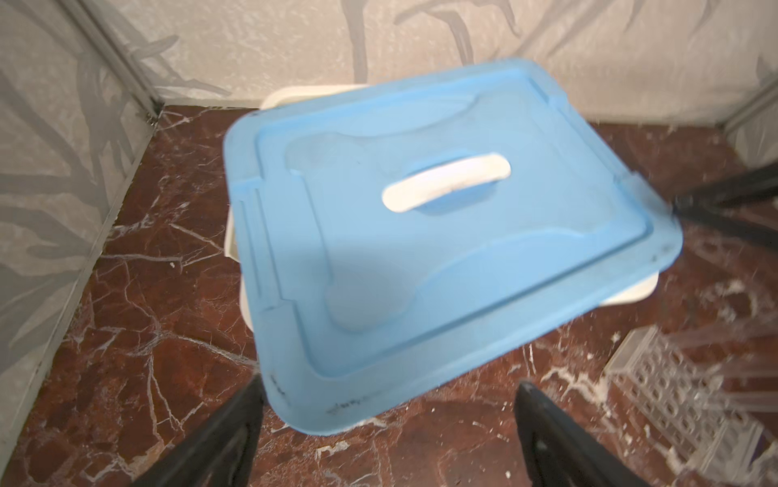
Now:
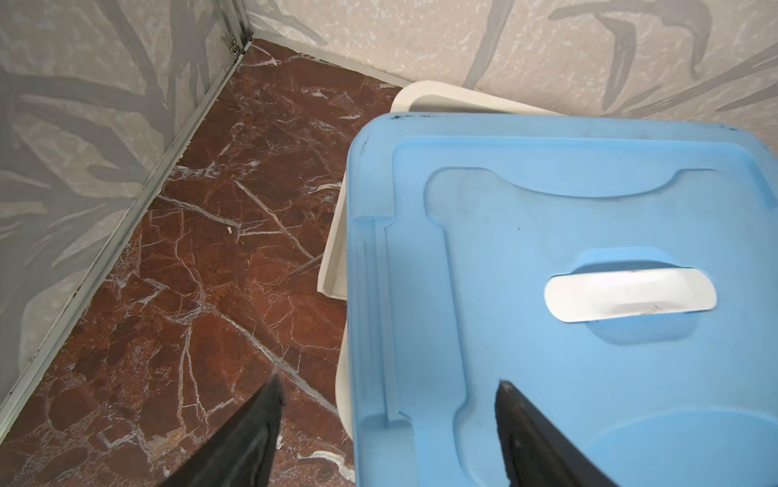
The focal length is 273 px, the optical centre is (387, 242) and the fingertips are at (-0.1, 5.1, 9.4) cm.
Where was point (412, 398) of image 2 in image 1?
[289, 287]
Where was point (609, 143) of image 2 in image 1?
[422, 91]
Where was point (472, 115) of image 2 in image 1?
[313, 99]
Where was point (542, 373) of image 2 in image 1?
[385, 247]
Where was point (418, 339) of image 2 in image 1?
[290, 250]
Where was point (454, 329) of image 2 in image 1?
[316, 237]
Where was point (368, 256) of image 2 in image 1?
[245, 208]
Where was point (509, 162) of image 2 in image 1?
[346, 123]
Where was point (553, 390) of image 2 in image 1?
[394, 255]
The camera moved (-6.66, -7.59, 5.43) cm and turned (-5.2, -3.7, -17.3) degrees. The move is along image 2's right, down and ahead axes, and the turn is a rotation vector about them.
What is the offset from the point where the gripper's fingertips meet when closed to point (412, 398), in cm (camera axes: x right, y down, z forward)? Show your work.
Match in image 1: (289, 287)
Lens distortion: small
Corrected for the turn = (289, 287) rotated by (5.2, 3.7, 17.3) degrees = (304, 234)
Disparity in y = 234 − 398 = -164 px
Pixels from centre = 234 − 242 = -8 px
Depth = (focal length × move down − pixels from centre × move ahead) ÷ disparity = (273 × (-7.59) − (-8) × 5.43) ÷ (-164) = (-2072.07 − (-43.44)) ÷ (-164) = -2028.63 ÷ (-164) = 12.4 cm
Right of the camera ≈ 1.1 cm
Down from the camera ≈ 6.6 cm
From the fingertips = (right, down, depth) − fingertips = (1.1, 6.6, 12.4) − (-0.1, 5.1, 9.4) = (1.2, 1.5, 3.0) cm
Would closing now pinch that exact spot? no
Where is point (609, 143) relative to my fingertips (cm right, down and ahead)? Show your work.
Match in image 1: (422, 91)
Lens distortion: small
Corrected for the turn = (422, 91) rotated by (5.2, 3.7, 17.3) degrees = (493, 76)
Disparity in x = 493 − 609 = -116 px
Pixels from centre = 493 − 387 = 106 px
Depth = (focal length × move right − pixels from centre × move ahead) ÷ disparity = (273 × (-6.66) − 106 × 5.43) ÷ (-116) = (-1818.18 − 575.58) ÷ (-116) = -2393.76 ÷ (-116) = 20.6 cm
Right of the camera ≈ 16.8 cm
Down from the camera ≈ -7.1 cm
From the fingertips = (right, down, depth) − fingertips = (16.8, -7.1, 20.6) − (-0.1, 5.1, 9.4) = (16.9, -12.2, 11.2) cm
Would closing now pinch that exact spot? no
